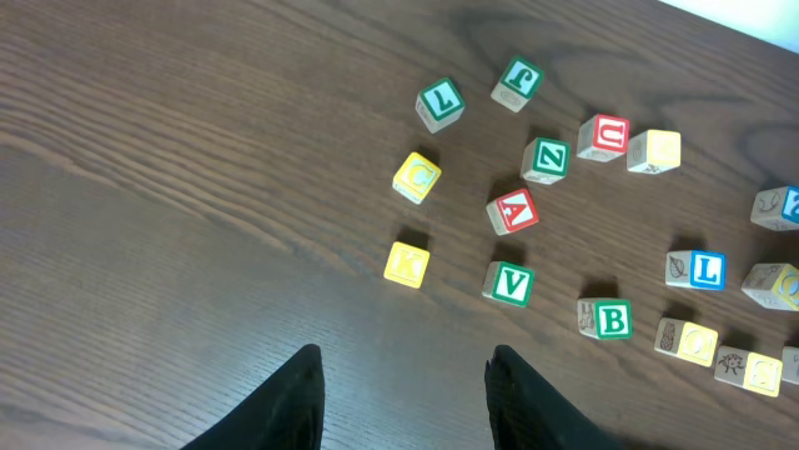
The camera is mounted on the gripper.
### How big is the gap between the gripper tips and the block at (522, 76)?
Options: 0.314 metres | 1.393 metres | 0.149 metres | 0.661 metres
0.314 metres

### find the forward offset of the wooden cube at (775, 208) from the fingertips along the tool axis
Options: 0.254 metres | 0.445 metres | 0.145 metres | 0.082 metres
0.254 metres

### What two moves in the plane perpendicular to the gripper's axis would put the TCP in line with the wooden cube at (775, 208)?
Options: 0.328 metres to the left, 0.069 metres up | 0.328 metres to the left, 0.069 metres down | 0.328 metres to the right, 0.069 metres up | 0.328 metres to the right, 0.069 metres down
0.328 metres to the right, 0.069 metres down

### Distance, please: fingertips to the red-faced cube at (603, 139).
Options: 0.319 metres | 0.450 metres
0.319 metres

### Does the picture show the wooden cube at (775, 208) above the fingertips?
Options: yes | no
yes

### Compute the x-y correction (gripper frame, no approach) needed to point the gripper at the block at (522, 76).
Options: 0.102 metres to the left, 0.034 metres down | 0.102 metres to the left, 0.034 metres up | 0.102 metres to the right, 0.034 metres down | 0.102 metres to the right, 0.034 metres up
0.102 metres to the right, 0.034 metres up

